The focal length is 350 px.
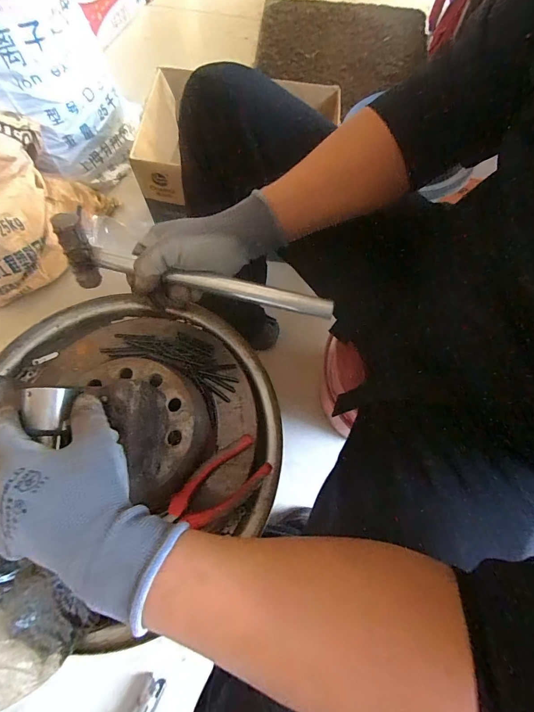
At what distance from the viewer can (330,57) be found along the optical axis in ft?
3.659

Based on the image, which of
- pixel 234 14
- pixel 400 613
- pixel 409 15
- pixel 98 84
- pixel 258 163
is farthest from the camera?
pixel 234 14

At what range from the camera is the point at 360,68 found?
3.595 feet

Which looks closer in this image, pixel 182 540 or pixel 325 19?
pixel 182 540

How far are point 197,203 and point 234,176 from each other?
0.072m

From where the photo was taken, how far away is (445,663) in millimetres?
195

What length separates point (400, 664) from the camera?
0.195 metres

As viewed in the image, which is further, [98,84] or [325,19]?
[325,19]

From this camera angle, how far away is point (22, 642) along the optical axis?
1.076 ft

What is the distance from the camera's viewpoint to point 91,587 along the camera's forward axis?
21.6cm

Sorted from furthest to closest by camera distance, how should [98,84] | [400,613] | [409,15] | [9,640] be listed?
[409,15], [98,84], [9,640], [400,613]

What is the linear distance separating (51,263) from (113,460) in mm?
735

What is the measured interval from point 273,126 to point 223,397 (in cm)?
38.3

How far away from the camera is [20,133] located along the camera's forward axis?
0.691 m

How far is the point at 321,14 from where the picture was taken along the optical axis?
1.140 metres

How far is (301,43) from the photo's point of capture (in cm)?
111.7

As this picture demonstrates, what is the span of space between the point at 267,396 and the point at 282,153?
367mm

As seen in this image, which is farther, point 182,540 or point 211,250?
point 211,250

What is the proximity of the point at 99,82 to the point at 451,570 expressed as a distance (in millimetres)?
1089

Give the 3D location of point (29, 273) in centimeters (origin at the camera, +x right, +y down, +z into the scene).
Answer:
(-52.8, -18.6, 78.2)

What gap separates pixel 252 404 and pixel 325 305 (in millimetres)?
158

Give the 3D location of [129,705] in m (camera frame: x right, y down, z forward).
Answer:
(-0.219, 0.557, 0.610)

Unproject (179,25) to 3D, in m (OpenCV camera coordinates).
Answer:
(-0.327, -1.242, 1.243)
